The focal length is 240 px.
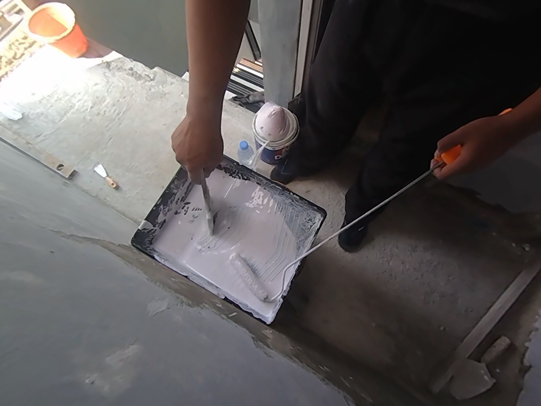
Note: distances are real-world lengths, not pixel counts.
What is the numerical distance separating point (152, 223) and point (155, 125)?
91.2 centimetres

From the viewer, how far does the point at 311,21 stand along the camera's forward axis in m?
0.716

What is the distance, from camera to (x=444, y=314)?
94.2 centimetres

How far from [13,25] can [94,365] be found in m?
2.407

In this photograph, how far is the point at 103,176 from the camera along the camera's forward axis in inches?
46.70

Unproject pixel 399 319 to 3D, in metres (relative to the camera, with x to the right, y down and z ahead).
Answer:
(0.504, 0.454, 0.937)

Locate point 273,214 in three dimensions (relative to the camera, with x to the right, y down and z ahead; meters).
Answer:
(0.006, 0.027, 0.584)

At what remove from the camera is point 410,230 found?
1.042m

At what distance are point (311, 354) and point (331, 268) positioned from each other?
544 mm

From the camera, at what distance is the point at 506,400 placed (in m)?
0.822

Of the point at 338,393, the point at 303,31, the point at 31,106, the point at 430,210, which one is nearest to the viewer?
the point at 338,393

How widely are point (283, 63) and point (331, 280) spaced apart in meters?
0.875

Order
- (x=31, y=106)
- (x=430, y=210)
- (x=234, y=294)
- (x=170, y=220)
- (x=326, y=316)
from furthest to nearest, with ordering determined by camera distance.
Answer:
1. (x=31, y=106)
2. (x=430, y=210)
3. (x=326, y=316)
4. (x=170, y=220)
5. (x=234, y=294)

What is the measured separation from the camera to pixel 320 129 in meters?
0.846

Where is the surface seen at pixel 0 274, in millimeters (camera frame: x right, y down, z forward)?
(-187, 49, 166)

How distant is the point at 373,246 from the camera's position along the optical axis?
102.7 centimetres

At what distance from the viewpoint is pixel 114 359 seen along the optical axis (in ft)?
0.479

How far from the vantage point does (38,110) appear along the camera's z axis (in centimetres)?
136.3

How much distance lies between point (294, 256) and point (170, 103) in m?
1.185

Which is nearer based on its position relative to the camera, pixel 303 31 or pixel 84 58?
pixel 303 31

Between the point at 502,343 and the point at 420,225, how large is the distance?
491 millimetres

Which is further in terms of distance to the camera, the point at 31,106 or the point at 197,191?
the point at 31,106

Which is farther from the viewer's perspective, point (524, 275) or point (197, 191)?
point (524, 275)
